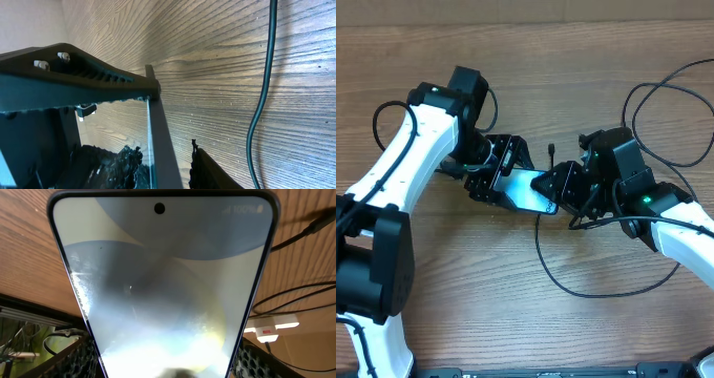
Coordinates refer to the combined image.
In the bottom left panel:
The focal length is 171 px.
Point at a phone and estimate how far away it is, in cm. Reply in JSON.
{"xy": [163, 283], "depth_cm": 7.2}
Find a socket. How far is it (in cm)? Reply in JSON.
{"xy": [268, 330], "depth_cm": 43.0}
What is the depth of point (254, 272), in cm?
6.8
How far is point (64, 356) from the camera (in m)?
0.067
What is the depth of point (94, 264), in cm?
6.9
